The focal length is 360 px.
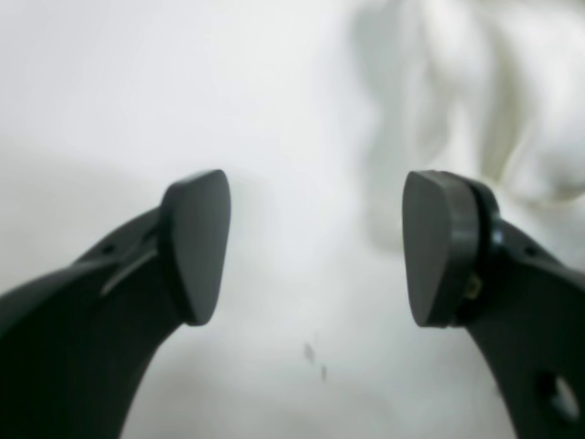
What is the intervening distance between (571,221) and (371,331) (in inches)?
5.55

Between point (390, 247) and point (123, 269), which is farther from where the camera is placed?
point (390, 247)

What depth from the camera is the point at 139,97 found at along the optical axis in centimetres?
24.7

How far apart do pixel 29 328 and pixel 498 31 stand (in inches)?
10.04

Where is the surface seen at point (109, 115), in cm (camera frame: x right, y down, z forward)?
(-12.0, -6.9, 25.1)

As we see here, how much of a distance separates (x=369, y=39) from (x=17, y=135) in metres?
0.24

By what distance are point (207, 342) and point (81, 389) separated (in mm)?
185

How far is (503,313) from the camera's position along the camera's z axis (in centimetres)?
7.4

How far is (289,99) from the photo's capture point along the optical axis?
0.23 meters

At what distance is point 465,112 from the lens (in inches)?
8.29

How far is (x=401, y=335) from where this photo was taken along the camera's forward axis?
0.22 metres

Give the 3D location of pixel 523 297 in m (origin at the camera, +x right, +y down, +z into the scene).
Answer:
(0.047, 0.016, 0.069)

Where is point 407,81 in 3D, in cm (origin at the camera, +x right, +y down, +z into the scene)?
(7.1, -8.5, 21.6)

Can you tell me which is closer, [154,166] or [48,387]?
[48,387]

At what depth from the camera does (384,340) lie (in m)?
0.23

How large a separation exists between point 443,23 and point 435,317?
0.650 ft

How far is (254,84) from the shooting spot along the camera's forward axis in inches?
9.18

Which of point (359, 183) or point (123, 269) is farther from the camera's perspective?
point (359, 183)

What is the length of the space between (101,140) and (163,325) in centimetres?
20.5

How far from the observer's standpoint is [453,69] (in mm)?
210

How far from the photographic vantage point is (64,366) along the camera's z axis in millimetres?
64
